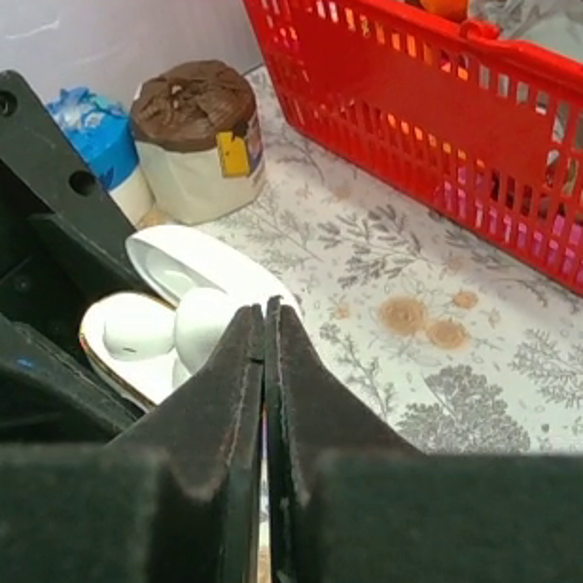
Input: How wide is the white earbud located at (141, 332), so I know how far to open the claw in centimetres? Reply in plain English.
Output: The white earbud located at (141, 332) is roughly 1.6 cm across.
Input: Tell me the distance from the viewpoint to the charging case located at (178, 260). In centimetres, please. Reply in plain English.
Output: Looking through the camera, the charging case located at (178, 260) is about 17.9 cm away.
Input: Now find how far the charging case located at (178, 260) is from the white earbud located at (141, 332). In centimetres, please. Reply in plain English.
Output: Measured in 3D, the distance from the white earbud located at (141, 332) to the charging case located at (178, 260) is 1.9 cm.
